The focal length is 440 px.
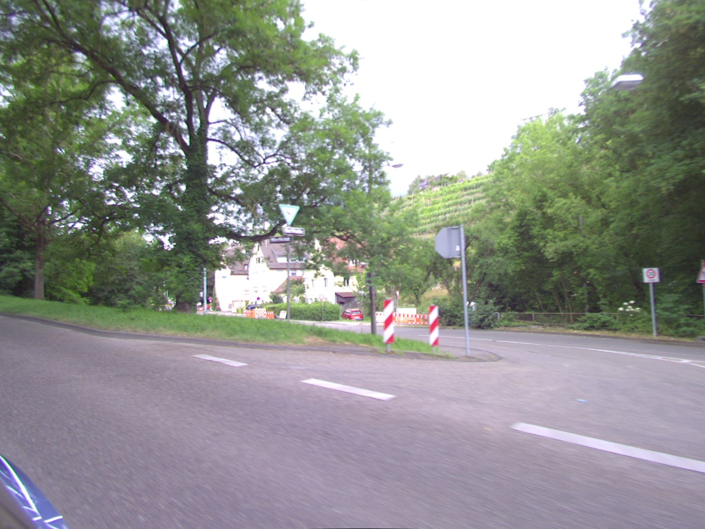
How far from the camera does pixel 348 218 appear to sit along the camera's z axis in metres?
14.4

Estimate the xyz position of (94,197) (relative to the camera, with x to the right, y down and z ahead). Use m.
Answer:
(-8.63, -2.19, 14.97)

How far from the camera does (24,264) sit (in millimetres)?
32421

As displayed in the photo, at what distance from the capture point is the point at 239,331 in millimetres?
10176

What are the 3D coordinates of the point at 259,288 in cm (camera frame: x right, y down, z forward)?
(-1674, 421, 8012)

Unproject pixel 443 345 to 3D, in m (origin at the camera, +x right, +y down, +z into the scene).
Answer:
(4.25, 3.67, 20.37)

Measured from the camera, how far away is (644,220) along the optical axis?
1986 cm

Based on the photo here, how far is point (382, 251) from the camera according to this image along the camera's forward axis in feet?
49.8

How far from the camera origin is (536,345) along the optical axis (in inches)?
702

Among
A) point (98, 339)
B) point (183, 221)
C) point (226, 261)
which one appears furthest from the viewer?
point (226, 261)

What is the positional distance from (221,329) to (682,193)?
1796cm

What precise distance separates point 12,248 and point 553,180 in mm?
38175

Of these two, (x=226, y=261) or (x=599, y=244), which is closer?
(x=226, y=261)

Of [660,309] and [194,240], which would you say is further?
[660,309]

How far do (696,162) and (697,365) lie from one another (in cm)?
748

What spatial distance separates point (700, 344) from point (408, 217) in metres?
11.6

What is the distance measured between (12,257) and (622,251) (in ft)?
129

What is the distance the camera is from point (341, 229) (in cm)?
1552

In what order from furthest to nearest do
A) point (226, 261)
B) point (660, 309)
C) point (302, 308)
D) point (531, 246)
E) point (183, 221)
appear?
point (302, 308) > point (531, 246) > point (660, 309) > point (226, 261) > point (183, 221)

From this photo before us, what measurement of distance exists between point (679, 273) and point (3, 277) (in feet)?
133

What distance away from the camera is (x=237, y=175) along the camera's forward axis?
1846 cm

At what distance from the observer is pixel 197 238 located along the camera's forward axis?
14.9 m

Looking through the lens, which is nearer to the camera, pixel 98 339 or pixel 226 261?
pixel 98 339
